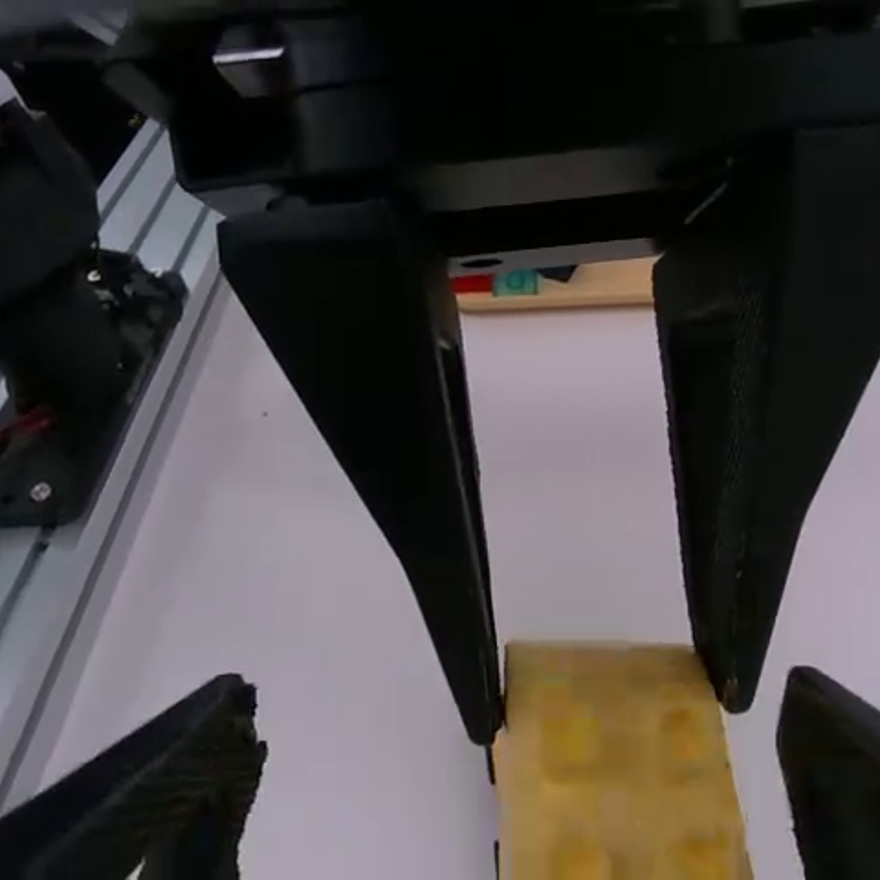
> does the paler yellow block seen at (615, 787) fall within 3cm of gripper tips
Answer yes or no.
yes
